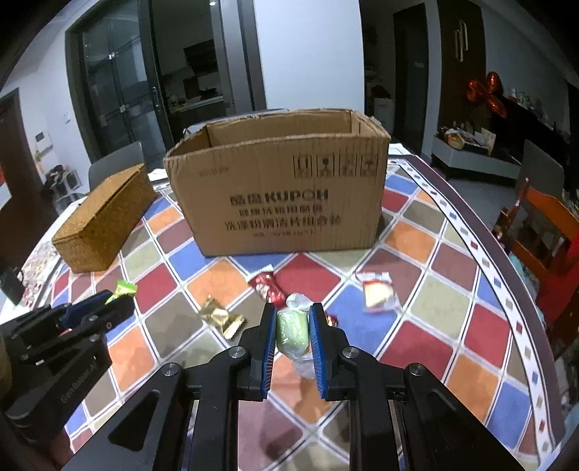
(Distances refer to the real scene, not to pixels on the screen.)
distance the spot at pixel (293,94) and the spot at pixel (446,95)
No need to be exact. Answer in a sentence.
A string stretched from the spot at pixel (293,94) to the spot at pixel (446,95) would measure 1769 millimeters.
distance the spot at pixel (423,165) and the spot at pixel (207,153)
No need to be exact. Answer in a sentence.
A string stretched from the spot at pixel (423,165) to the spot at pixel (207,153) would measure 517 millimeters.
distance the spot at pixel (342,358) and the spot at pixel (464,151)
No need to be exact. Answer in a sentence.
A string stretched from the spot at pixel (342,358) to the spot at pixel (464,151) would measure 2403 millimeters.
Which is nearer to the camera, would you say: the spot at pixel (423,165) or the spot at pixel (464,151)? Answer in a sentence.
The nearer to the camera, of the spot at pixel (423,165) and the spot at pixel (464,151), is the spot at pixel (423,165).
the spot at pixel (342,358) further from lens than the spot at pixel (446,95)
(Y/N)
N
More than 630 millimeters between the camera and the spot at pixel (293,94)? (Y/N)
Y
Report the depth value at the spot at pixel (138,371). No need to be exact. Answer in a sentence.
In camera coordinates, the spot at pixel (138,371) has a depth of 180 millimeters.
